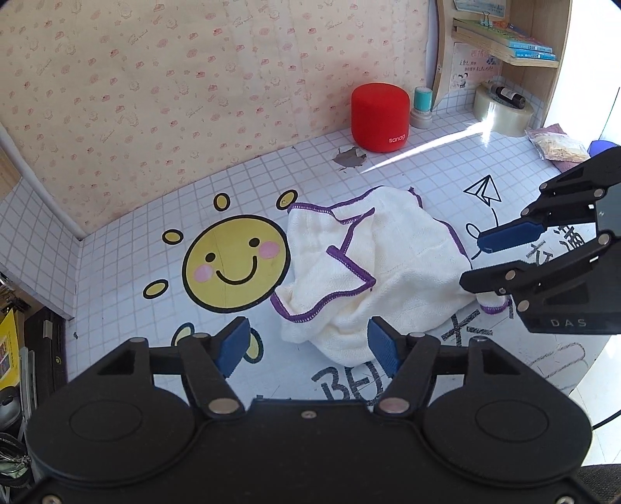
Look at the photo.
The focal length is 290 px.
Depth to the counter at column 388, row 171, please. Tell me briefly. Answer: Approximately 13.3 inches.
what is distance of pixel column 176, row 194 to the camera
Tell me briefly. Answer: Maybe 14.1 inches.
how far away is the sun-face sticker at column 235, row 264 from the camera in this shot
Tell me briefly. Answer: Close to 11.2 inches.
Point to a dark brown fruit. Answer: I can't spot any dark brown fruit.
